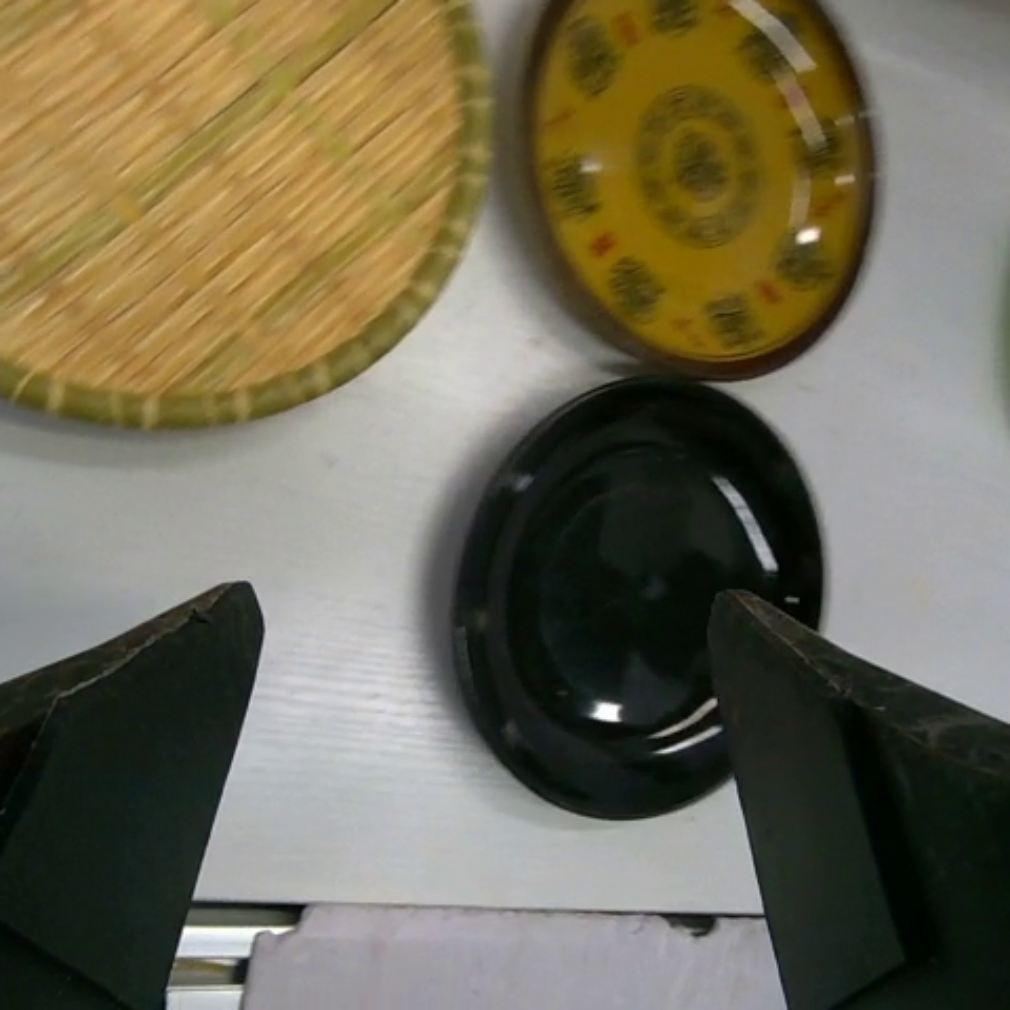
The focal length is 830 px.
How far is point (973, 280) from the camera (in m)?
0.359
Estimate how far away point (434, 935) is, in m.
0.272
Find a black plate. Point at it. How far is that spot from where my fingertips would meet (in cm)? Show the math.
Where the fingertips would meet: pixel (480, 606), depth ≈ 14.9 cm
Black plate: pixel (638, 590), depth ≈ 28.9 cm
Forward = object depth - fingertip depth = 28.9 - 14.9 = 14.0 cm
Right of the fingertips ≈ 5.0 cm
Down from the fingertips ≈ 1.0 cm
Total distance = sqrt(forward^2 + right^2 + down^2) = sqrt(14.0^2 + 5.0^2 + 1.0^2) = 14.9 cm
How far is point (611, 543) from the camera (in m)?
0.283
